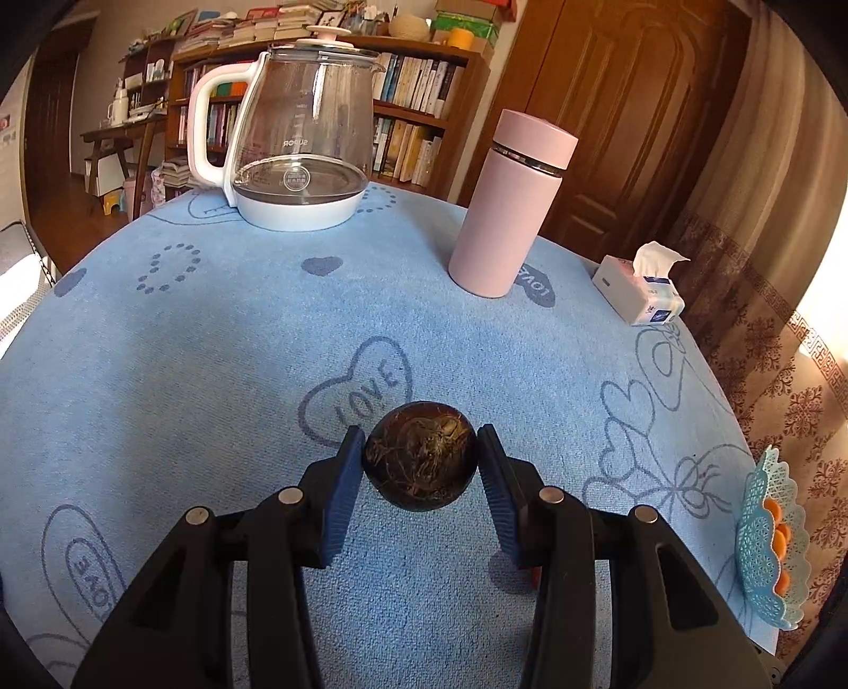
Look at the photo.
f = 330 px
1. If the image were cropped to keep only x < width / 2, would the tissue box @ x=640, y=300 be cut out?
yes
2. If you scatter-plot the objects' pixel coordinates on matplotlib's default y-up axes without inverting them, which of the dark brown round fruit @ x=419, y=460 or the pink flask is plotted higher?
the dark brown round fruit
